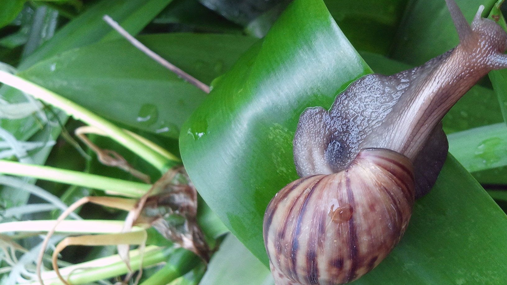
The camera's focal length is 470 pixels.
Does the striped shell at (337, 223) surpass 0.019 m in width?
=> Yep
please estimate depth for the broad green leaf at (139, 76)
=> 0.179 m
